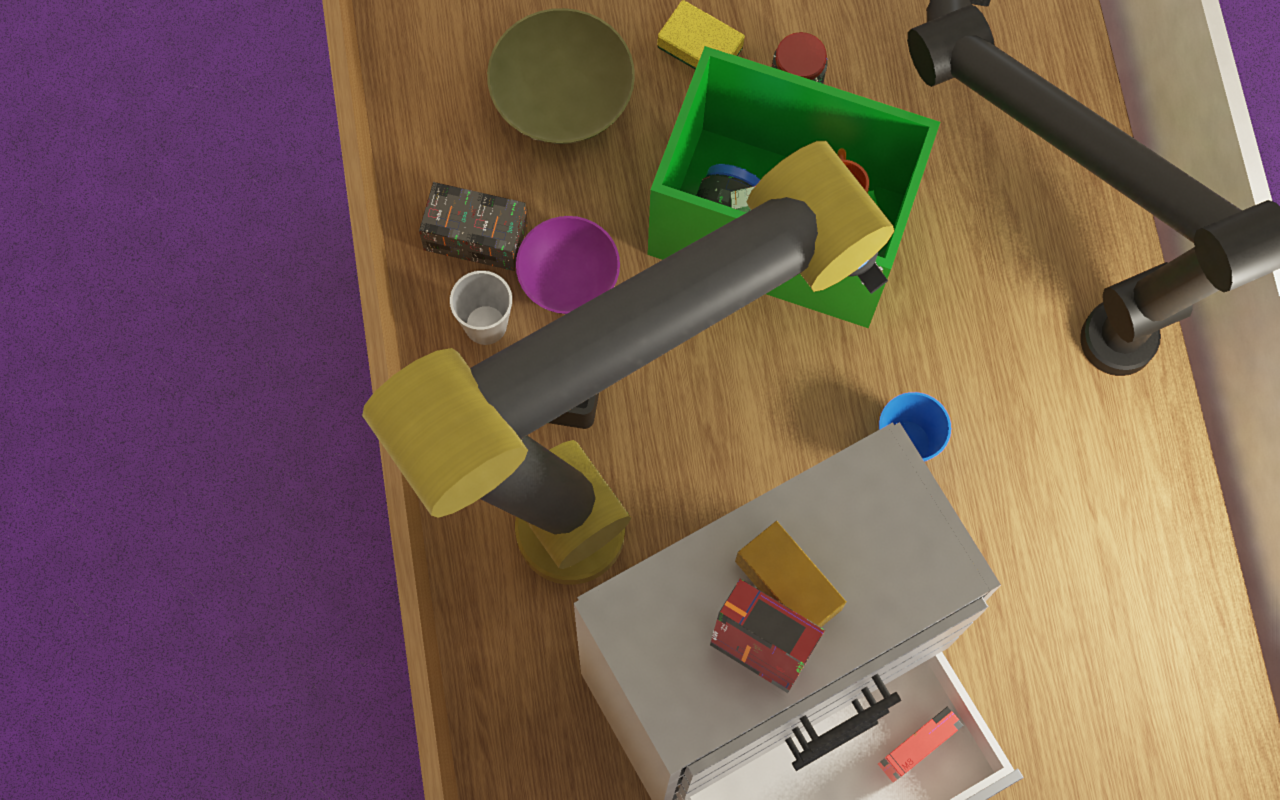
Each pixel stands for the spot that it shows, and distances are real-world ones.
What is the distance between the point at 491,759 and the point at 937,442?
67.0 centimetres

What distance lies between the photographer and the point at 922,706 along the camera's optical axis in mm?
2324

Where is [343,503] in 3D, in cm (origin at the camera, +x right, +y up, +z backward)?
(-50.5, -17.6, -340.8)

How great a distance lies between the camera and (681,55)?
2650mm

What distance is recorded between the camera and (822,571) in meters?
2.004

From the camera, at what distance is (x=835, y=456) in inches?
80.23

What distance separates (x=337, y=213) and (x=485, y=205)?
1086mm

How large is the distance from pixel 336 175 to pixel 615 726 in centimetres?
155.3

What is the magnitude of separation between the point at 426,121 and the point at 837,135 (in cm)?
54.5

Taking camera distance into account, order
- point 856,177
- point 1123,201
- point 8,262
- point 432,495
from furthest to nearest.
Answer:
point 8,262 → point 1123,201 → point 856,177 → point 432,495

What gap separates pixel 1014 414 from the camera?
2536 millimetres

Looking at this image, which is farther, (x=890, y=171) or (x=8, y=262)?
(x=8, y=262)

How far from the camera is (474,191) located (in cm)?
253.5

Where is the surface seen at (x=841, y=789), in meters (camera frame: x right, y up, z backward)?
(0.231, -0.447, -2.296)

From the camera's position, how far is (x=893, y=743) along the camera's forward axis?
2312 millimetres

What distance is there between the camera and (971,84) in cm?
234.0

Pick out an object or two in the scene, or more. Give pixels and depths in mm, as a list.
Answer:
- bowl (567, 263): 2581 mm
- cup (482, 306): 2563 mm

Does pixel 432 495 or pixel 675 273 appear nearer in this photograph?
pixel 432 495
